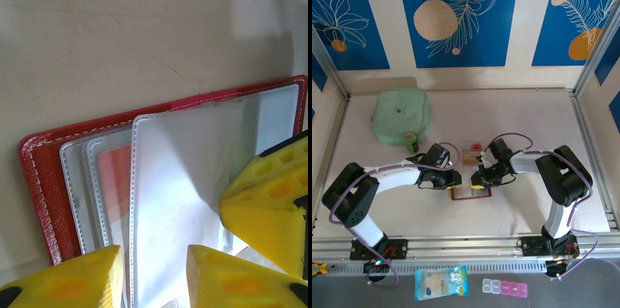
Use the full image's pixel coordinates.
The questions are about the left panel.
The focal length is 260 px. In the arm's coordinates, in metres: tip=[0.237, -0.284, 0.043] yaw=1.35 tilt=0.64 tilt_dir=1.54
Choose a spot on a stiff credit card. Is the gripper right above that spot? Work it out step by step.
Stiff credit card: pixel (115, 181)
Spot straight below the gripper: (126, 232)
Offset right in the picture ≈ -0.003 m
Offset up in the picture ≈ 0.024 m
Picture right, in the arm's axes = (cos(yaw), sin(yaw)) = (cos(1.35), sin(1.35)) = (0.219, 0.976)
Picture up, in the arm's axes = (-sin(yaw), cos(yaw)) = (-0.976, 0.219)
Move = offset right × picture right + offset up × picture up = -0.003 × (0.219, 0.976) + 0.024 × (-0.976, 0.219) = (-0.024, 0.002) m
Goal = tip + move = (0.237, -0.284) + (-0.024, 0.002) = (0.213, -0.282) m
Distance to move = √((-0.024)² + 0.002²) = 0.024 m
Lined up (within 0.02 m)? 0.024 ≥ 0.02, so no
